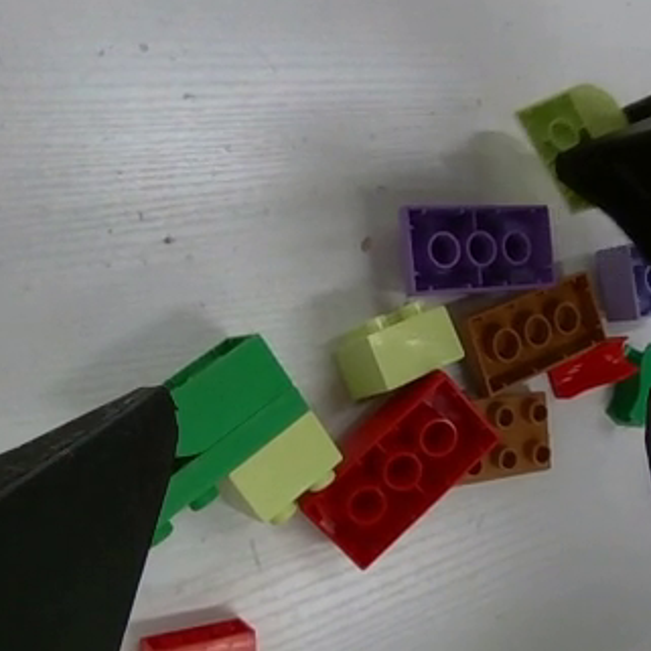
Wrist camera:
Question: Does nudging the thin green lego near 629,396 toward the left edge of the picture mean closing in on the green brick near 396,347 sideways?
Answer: Yes.

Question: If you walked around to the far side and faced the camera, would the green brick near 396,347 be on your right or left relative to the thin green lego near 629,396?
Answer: Right.

